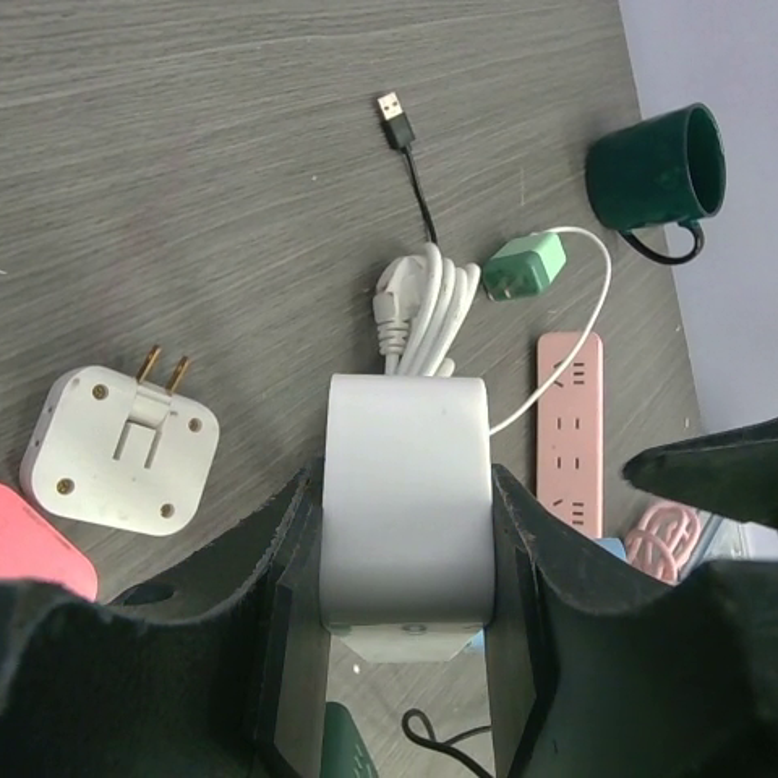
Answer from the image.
Asked to hand over the left-hand one of the two as seen in the picture, which would you give, the white adapter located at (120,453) or the pink power strip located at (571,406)?
The white adapter.
Printed on a clear overhead transparency and flipped over, which side of the white adapter would the pink power strip show up on, right or left?
Left.
